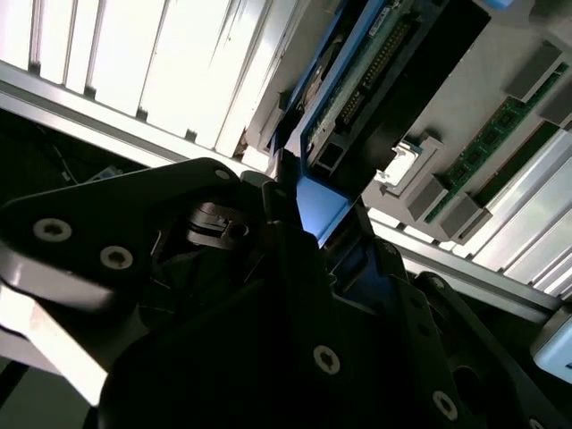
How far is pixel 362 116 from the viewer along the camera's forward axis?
0.380 ft

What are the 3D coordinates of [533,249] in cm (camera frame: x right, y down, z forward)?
(23.7, 3.5, 33.4)

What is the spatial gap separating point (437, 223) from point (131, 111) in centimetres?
26.9

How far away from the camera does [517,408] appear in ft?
0.266

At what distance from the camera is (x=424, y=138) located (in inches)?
10.36

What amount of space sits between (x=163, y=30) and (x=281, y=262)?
0.225 metres

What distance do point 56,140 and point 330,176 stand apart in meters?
1.292

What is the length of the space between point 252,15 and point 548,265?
1.157 ft

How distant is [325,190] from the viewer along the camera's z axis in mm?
125

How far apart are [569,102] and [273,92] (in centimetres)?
20.5

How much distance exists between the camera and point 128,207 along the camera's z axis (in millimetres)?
80

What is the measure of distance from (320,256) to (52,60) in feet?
0.877

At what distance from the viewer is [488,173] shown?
28.5 cm

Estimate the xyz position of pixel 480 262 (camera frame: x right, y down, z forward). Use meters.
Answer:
(0.191, 0.048, 0.342)

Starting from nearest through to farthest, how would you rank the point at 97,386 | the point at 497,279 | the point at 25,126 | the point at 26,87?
1. the point at 97,386
2. the point at 26,87
3. the point at 497,279
4. the point at 25,126

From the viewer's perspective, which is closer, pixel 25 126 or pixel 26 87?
pixel 26 87

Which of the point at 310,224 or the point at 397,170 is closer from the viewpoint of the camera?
the point at 310,224

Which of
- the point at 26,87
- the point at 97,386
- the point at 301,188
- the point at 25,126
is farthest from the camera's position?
the point at 25,126

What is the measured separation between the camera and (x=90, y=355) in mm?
61

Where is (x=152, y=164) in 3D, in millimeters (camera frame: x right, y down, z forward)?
(-110, -40, 292)

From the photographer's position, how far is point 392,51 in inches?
4.30

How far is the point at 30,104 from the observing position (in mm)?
268

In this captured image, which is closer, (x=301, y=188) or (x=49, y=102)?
(x=301, y=188)
